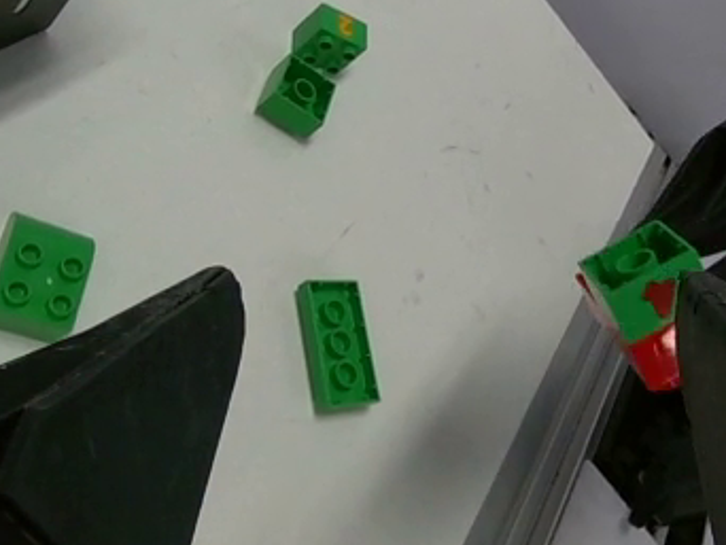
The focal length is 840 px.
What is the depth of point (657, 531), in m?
0.544
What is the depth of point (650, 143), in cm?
75.8
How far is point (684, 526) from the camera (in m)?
0.566
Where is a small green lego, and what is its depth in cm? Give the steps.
Location: (41, 266)
Opposite edges: (19, 333), (54, 228)
Size in the image = √((54 − 19)² + (333 − 228)²) = 111 px
Real size ≈ 4.2 cm
Distance from the camera = focal length × real size / size in the image = 840 × 4.2 / 111 = 31.8 cm
